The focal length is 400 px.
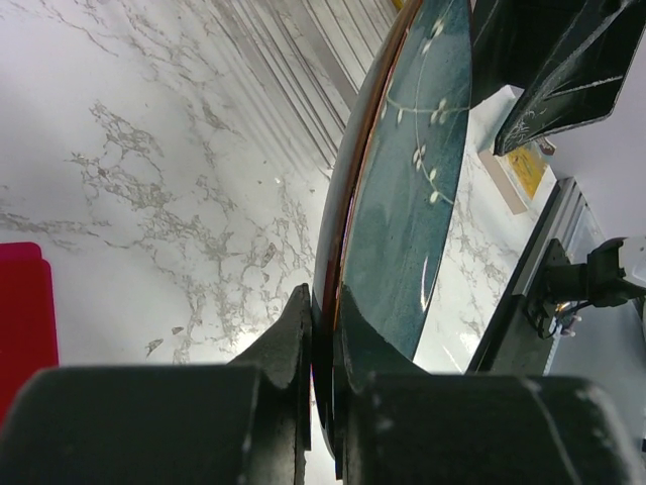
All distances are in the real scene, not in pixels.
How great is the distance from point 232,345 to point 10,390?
0.15 m

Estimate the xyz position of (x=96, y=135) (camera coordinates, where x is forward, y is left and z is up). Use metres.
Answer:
(0.305, 0.181, 0.084)

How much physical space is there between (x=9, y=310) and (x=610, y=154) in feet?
3.19

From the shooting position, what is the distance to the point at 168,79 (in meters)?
0.35

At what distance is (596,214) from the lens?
88.9 centimetres

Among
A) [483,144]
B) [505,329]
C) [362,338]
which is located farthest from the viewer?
[483,144]

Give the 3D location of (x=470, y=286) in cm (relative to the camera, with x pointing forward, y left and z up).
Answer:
(56.5, -20.4, -6.1)

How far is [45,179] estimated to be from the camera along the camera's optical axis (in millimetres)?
280

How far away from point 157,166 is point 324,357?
29.1 cm

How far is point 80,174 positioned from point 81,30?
0.389 ft

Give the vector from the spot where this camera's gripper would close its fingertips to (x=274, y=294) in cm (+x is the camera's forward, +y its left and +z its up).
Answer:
(22.4, 5.0, -2.9)

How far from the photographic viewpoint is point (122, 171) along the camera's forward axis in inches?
12.26

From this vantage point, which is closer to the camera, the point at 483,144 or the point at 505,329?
the point at 505,329

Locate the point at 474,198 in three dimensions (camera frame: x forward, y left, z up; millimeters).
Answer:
(610, -226, 70)

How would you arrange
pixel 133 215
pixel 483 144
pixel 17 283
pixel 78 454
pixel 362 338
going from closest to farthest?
pixel 78 454 < pixel 362 338 < pixel 17 283 < pixel 133 215 < pixel 483 144

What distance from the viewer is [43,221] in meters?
0.27

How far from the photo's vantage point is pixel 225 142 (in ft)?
1.21

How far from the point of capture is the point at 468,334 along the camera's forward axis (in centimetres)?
54.3

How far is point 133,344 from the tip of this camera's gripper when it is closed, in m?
0.21

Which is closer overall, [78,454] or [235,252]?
[78,454]

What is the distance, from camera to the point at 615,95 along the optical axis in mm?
223

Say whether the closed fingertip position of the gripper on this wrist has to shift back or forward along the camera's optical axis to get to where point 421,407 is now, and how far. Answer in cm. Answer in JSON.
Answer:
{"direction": "back", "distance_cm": 11.8}

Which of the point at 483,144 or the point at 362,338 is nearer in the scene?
the point at 362,338

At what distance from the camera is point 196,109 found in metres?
0.36

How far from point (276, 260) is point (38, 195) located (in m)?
0.19

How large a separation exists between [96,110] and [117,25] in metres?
0.08

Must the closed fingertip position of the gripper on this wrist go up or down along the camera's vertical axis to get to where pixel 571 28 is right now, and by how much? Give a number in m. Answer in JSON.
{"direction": "up", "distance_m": 0.126}
